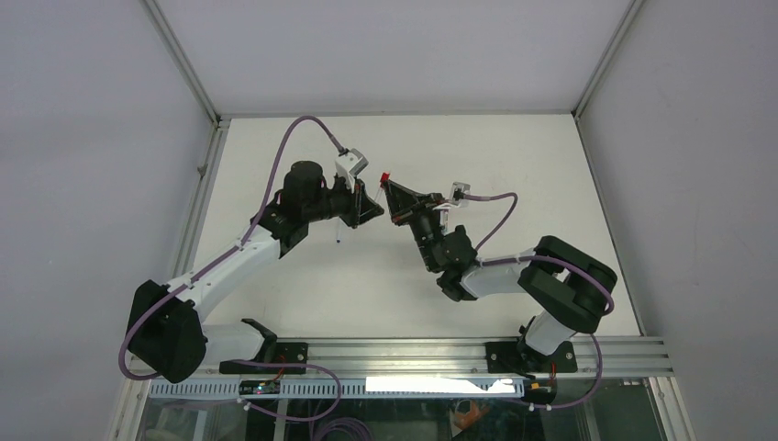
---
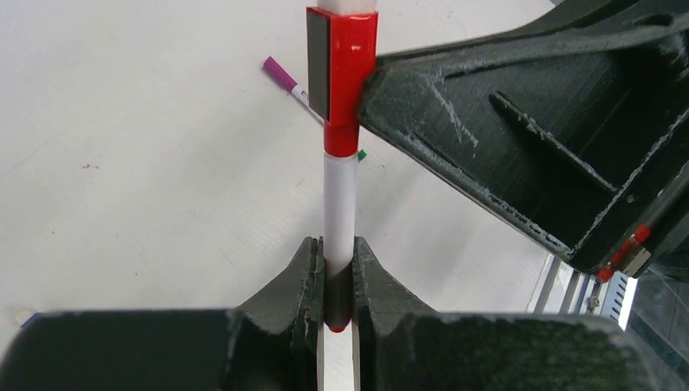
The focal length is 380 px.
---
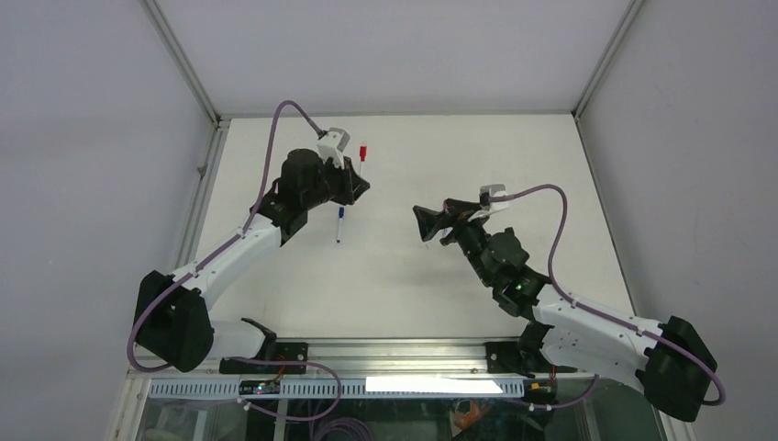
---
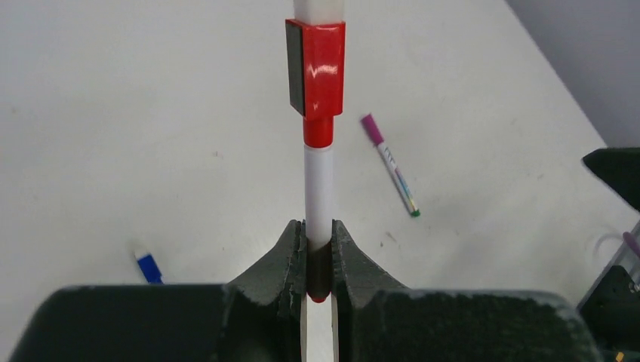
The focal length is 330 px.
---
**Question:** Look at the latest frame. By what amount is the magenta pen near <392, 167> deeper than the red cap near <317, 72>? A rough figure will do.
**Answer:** 321mm

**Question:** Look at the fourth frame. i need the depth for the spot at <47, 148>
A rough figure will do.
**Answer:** 286mm

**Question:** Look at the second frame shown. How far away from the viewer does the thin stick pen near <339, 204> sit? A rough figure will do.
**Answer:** 101mm

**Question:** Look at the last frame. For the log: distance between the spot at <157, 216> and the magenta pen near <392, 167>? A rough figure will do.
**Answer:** 262mm

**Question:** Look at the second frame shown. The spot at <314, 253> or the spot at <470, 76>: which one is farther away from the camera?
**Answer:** the spot at <314, 253>

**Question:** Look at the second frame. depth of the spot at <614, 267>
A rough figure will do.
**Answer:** 108mm

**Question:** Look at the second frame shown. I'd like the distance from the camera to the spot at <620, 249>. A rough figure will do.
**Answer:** 106mm

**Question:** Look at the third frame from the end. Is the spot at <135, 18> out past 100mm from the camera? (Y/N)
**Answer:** Y

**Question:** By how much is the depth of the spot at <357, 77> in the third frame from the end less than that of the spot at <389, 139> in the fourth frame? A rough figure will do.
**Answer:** 335mm

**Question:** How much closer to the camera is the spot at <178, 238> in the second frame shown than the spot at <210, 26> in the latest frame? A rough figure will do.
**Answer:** 69mm

